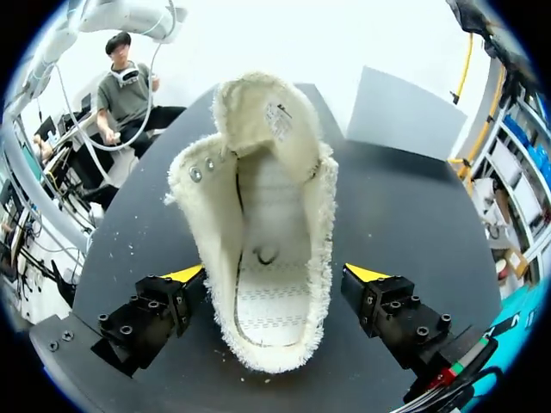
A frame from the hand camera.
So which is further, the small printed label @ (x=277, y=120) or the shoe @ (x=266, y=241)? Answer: The shoe.
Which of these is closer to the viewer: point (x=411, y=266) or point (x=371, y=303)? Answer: Closer: point (x=371, y=303)
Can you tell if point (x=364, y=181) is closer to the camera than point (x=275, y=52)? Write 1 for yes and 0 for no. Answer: 1
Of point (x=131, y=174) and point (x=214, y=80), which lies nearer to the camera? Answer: Looks like point (x=131, y=174).
